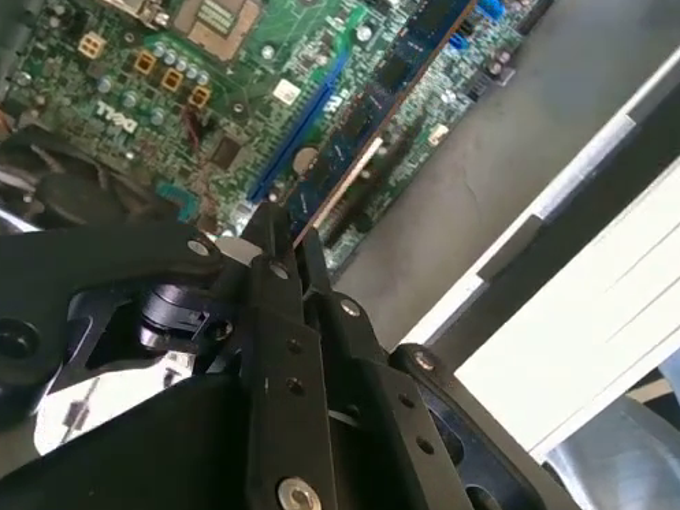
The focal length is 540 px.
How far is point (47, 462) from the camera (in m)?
0.06
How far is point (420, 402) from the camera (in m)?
0.09
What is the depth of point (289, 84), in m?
0.33
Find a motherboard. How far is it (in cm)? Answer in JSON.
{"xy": [204, 59], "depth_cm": 32.2}
